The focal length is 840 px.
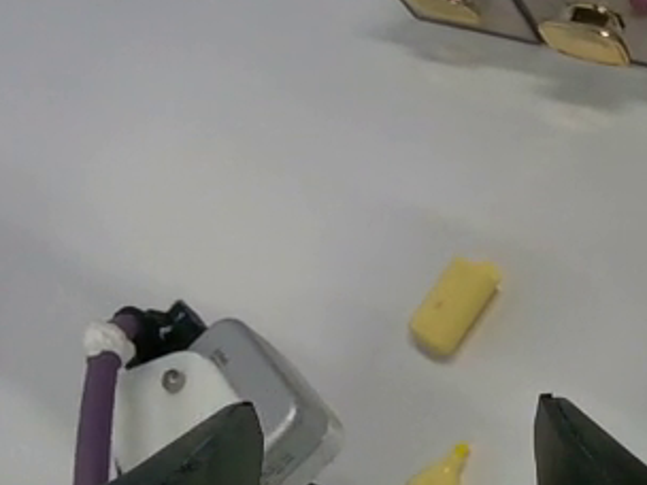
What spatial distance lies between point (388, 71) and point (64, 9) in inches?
11.66

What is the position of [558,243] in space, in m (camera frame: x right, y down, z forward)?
(0.101, 0.000, 0.352)

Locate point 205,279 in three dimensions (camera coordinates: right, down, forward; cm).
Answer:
(-6.2, 2.0, 46.0)

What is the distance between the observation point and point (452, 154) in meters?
0.401

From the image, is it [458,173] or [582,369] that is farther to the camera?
[458,173]

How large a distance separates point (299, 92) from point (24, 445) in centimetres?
25.2

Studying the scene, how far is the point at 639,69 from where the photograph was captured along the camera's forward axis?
362mm

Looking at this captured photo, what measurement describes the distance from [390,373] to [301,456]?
0.583 ft

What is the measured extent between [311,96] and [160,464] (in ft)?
1.212

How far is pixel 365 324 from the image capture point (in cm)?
39.2

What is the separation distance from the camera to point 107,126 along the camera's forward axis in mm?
555

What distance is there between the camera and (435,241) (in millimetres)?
388

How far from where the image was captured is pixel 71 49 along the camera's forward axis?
2.003 feet

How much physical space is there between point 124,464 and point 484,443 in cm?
17.8

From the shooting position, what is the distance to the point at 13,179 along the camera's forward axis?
1.945 ft

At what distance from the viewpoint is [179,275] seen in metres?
0.472

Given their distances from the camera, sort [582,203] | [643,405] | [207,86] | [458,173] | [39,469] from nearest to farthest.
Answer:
[643,405]
[582,203]
[458,173]
[39,469]
[207,86]

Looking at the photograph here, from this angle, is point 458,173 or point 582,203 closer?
point 582,203

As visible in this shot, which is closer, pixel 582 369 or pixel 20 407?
pixel 582 369

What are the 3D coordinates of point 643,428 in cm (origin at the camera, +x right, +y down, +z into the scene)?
(12.1, 7.0, 30.3)

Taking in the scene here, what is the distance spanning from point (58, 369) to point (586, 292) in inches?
12.19

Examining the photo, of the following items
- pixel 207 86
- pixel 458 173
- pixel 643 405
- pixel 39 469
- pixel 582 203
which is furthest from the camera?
pixel 207 86

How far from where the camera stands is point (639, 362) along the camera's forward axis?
1.029 ft
